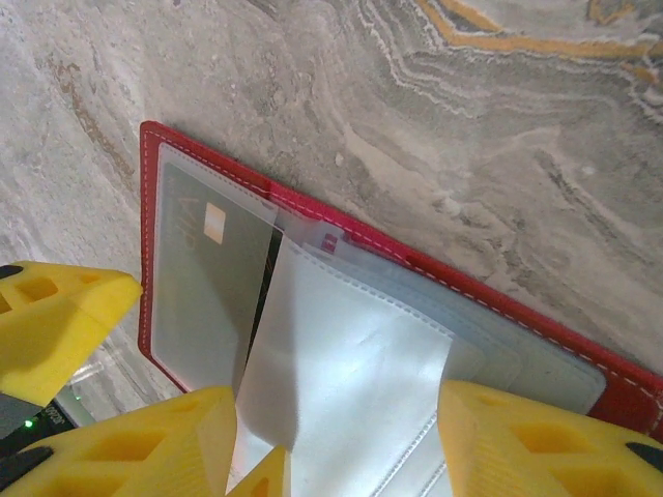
What's the range from the camera to point 294,120?
A) 105 mm
B) 50 mm
A)
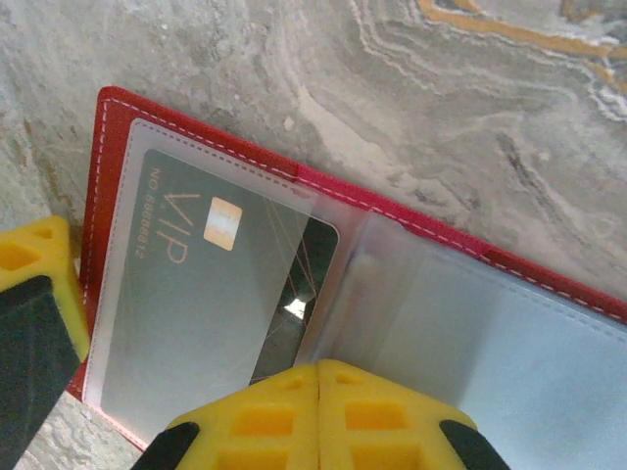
What's the range from the camera to point 410,143?
A) 80 mm
B) 48 mm
A)
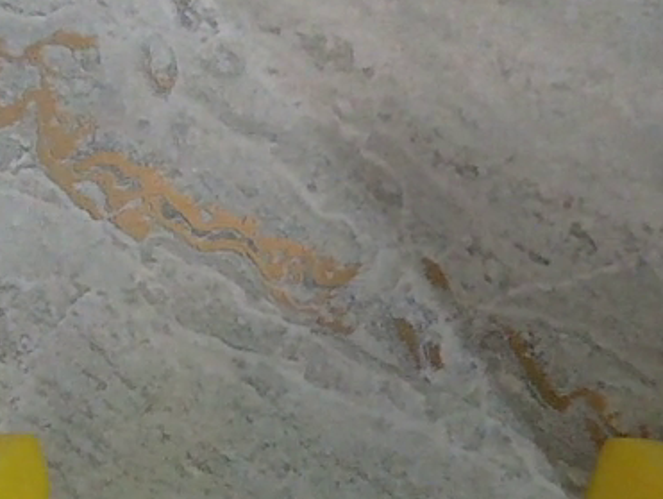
What's the range from the camera to point 342,412?
A) 98 mm
B) 171 mm
A)
